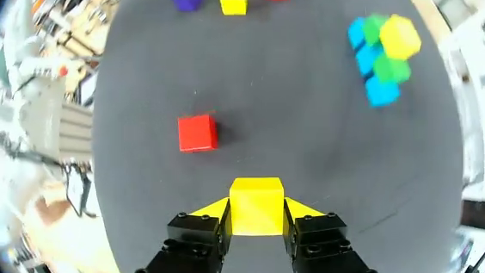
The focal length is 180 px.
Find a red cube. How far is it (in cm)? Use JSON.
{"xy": [198, 133], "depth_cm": 15.2}
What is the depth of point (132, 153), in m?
0.175
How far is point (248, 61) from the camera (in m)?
0.194
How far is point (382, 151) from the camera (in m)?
0.192
